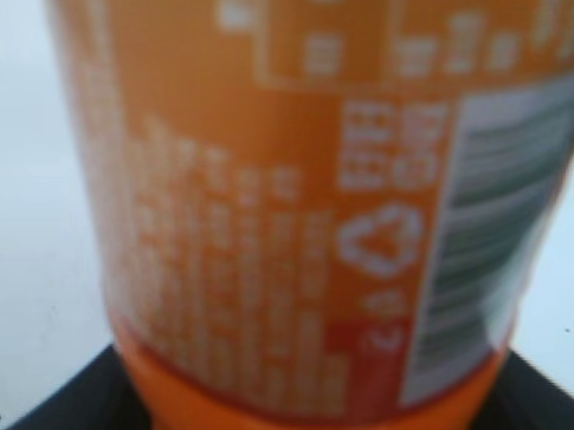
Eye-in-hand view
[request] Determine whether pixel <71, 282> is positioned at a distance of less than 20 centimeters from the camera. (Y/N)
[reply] N
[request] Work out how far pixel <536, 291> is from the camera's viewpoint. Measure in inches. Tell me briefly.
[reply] From the viewpoint of this photo, pixel <536, 291> is 9.4 inches away.
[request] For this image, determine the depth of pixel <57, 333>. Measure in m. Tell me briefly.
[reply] Pixel <57, 333> has a depth from the camera of 0.220 meters.
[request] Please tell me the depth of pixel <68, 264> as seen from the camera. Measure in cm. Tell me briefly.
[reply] The estimated depth of pixel <68, 264> from the camera is 24.8 centimeters.
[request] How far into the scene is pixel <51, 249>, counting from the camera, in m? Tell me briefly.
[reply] Pixel <51, 249> sits 0.255 meters from the camera.
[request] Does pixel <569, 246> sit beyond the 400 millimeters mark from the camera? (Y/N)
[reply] N
